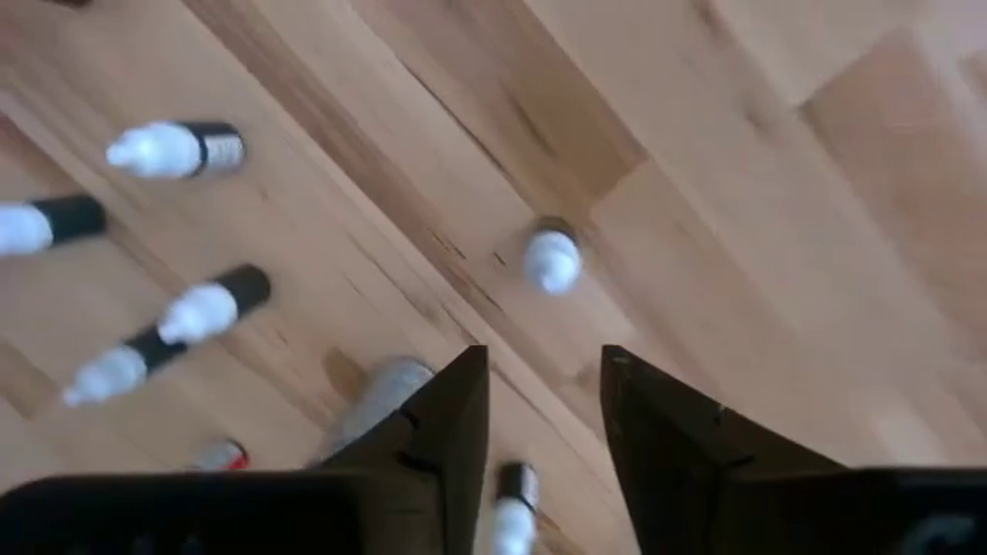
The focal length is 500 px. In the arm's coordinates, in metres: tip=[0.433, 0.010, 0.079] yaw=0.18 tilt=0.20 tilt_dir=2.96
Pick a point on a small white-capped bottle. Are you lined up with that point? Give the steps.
Small white-capped bottle: at (549, 258)
Spot straight below the gripper: (564, 299)
Offset right in the image ≈ -0.005 m
Offset up in the image ≈ 0.014 m
Image right, in the arm's axes = (cos(yaw), sin(yaw)) = (cos(0.18), sin(0.18)) = (0.984, 0.179)
Image up, in the arm's axes = (-sin(yaw), cos(yaw)) = (-0.179, 0.984)
Move = offset right × image right + offset up × image up = -0.005 × (0.984, 0.179) + 0.014 × (-0.179, 0.984) = (-0.007, 0.013) m
Goal = tip + move = (0.433, 0.010) + (-0.007, 0.013) = (0.426, 0.023) m
Length of the move = √((-0.007)² + 0.013²) = 0.015 m
Lined up (within 0.02 m)? 0.015 < 0.02, so yes
